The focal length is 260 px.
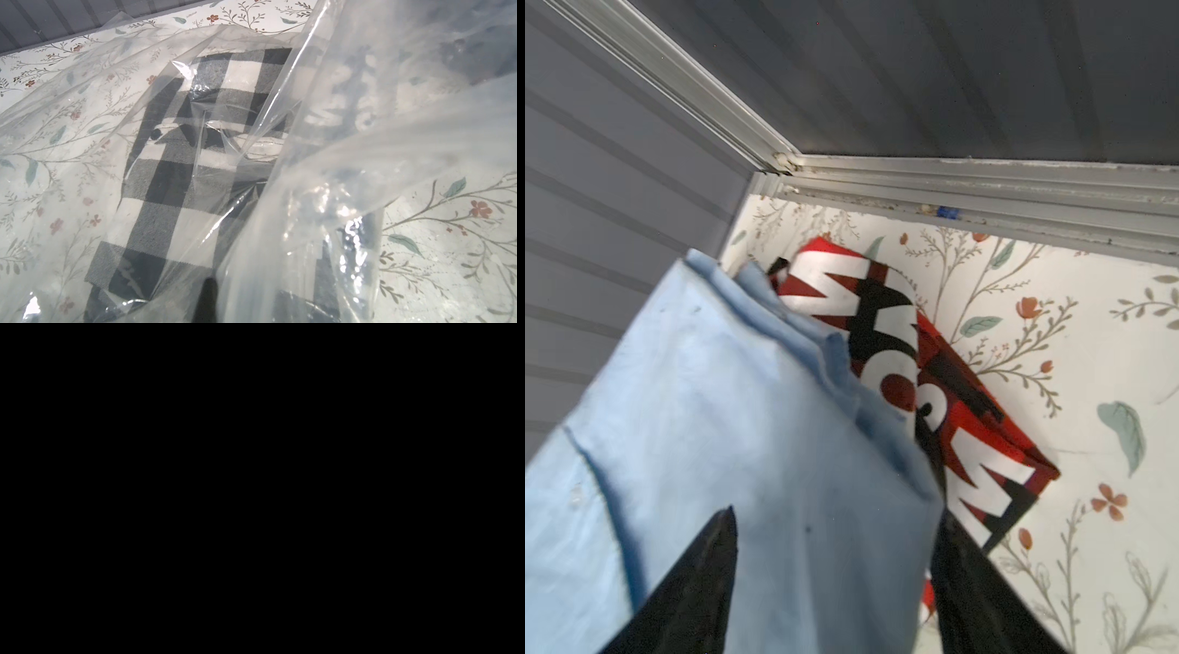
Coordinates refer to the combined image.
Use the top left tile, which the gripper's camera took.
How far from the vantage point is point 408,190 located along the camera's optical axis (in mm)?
253

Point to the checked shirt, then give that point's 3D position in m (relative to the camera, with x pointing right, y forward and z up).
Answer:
[178, 172], at (-0.081, 0.248, -0.010)

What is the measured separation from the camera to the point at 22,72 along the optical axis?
0.362 m

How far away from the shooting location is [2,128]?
0.310 meters

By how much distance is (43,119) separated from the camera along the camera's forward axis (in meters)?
0.317

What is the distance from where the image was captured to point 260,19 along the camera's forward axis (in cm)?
38.6

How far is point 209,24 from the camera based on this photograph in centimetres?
38.8

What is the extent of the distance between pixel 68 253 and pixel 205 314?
24.6 cm

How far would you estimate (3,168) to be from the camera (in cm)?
28.3

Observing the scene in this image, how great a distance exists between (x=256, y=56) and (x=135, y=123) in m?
0.168

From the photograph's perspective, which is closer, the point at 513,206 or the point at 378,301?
the point at 378,301

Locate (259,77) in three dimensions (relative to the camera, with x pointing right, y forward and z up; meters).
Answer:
(-0.001, 0.275, 0.085)

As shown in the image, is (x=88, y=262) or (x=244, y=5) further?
(x=244, y=5)

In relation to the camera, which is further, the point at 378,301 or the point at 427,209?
the point at 427,209

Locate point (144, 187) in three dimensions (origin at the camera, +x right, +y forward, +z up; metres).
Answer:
(-0.117, 0.248, -0.025)

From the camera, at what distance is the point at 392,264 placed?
0.752 feet

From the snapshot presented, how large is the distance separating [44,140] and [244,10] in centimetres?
34.3

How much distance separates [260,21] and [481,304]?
0.373m
